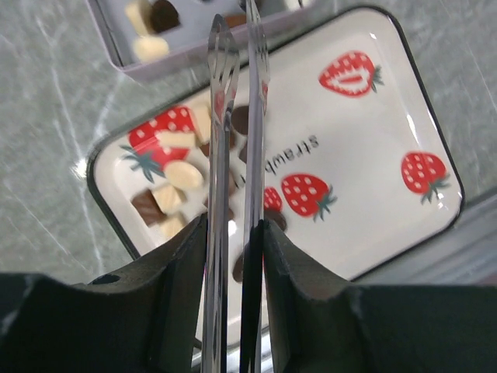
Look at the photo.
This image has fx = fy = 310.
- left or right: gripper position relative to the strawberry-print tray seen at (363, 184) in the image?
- left
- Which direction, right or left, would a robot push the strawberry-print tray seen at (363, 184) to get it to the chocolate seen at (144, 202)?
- left
